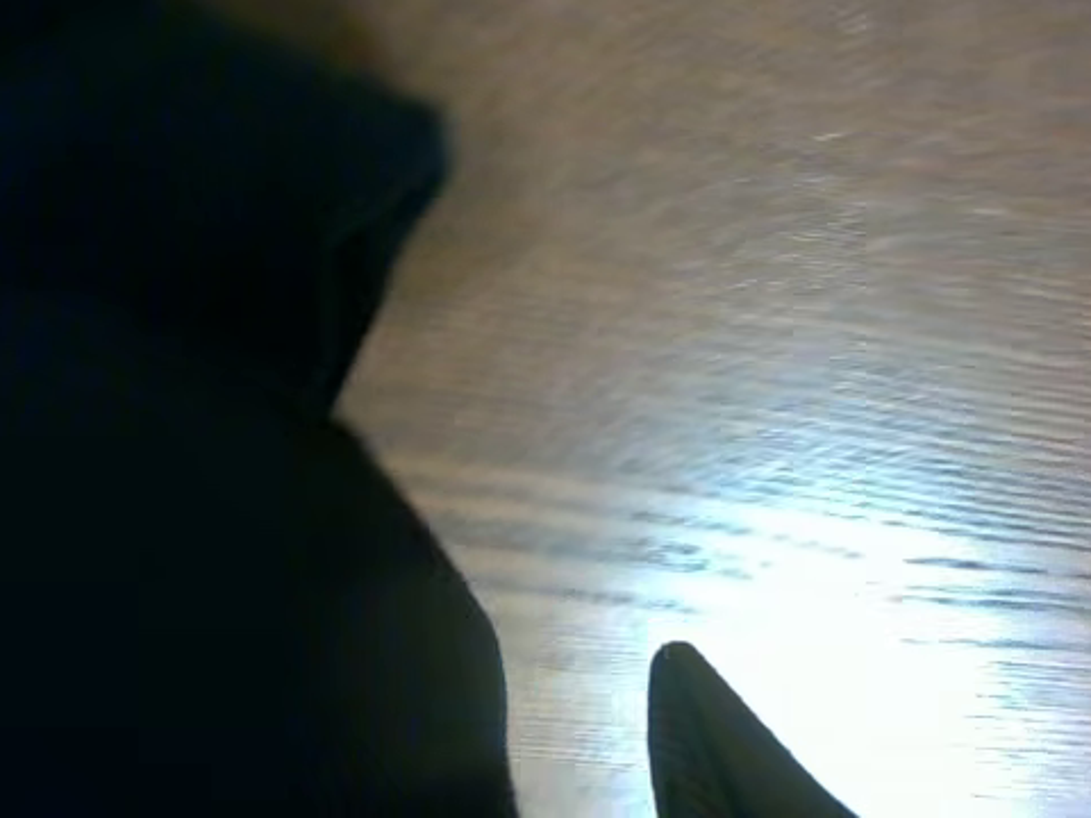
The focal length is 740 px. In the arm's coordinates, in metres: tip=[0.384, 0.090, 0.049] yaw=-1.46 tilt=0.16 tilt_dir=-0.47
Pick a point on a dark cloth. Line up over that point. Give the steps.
Dark cloth: at (119, 455)
Where the gripper would land: (544, 496)
Offset right in the picture ~ -0.067 m
Offset up in the picture ~ 0.022 m
Picture right, in the arm's axes = (cos(yaw), sin(yaw)) = (cos(-1.46), sin(-1.46)) = (0.111, -0.994)
Picture up, in the arm's axes = (-sin(yaw), cos(yaw)) = (0.994, 0.111)
Move = offset right * picture right + offset up * picture up = -0.067 * (0.111, -0.994) + 0.022 * (0.994, 0.111) = (0.014, 0.069) m
New position = tip + move = (0.384, 0.090) + (0.014, 0.069) = (0.398, 0.159) m
Length of the move = sqrt(0.014**2 + 0.069**2) = 0.070 m
Lined up already (within 0.02 m)? 0.070 >= 0.02, so no
